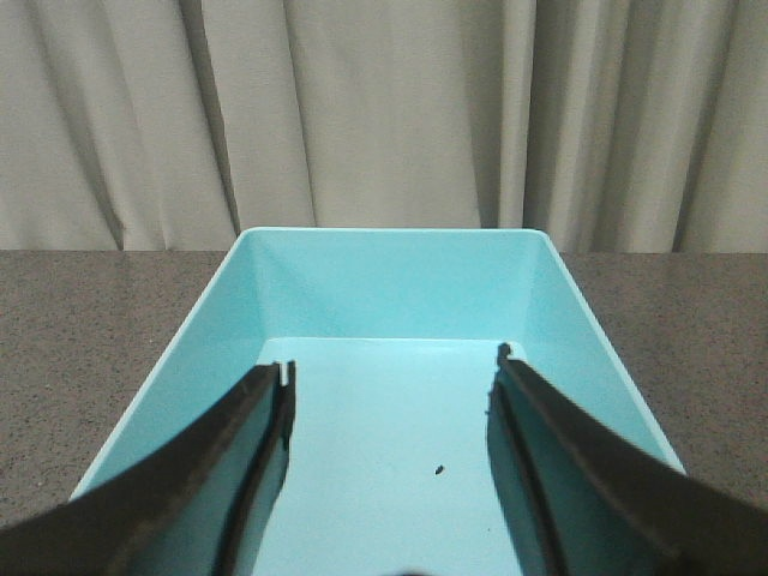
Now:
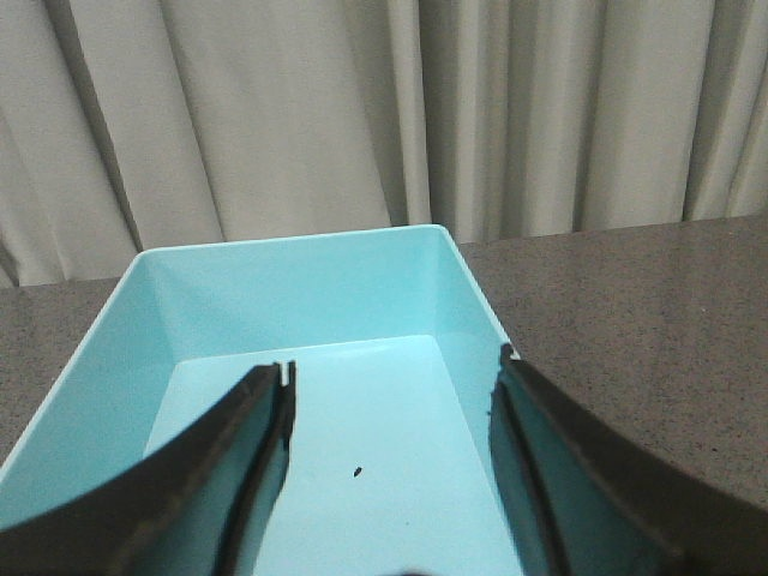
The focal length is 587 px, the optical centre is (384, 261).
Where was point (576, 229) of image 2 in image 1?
[676, 249]
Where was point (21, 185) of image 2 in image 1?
[135, 155]
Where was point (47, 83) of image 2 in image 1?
[170, 60]
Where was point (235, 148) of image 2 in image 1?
[336, 136]
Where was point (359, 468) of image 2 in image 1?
[441, 467]
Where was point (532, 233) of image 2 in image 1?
[628, 249]
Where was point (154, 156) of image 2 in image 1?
[260, 138]
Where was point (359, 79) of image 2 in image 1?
[466, 76]
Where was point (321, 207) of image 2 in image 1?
[413, 201]
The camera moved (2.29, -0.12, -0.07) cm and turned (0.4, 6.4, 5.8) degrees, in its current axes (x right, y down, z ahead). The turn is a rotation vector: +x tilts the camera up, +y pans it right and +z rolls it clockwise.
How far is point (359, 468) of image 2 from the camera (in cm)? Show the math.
Same point in image 1: (441, 467)
Lens distortion: small
Without the rotation = (441, 467) rotated by (-0.4, -6.4, -5.8) degrees = (396, 467)
Disparity in x = 396 - 359 = 37 px
Pixels from centre = 396 - 384 = 12 px
Depth = (focal length · move right - pixels from centre · move ahead) / disparity = (587 · 2.29 - 12 · (-0.07)) / 37 = (1344.23 - (-0.84)) / 37 = 1345.07 / 37 = 36.4 cm
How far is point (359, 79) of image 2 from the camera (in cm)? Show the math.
Same point in image 1: (466, 76)
Lens distortion: small
Without the rotation = (466, 76) rotated by (-0.4, -6.4, -5.8) degrees = (381, 78)
Disparity in x = 381 - 359 = 22 px
Pixels from centre = 381 - 384 = -3 px
Depth = (focal length · move right - pixels from centre · move ahead) / disparity = (587 · 2.29 - (-3) · (-0.07)) / 22 = (1344.23 - 0.21) / 22 = 1344.02 / 22 = 61.1 cm
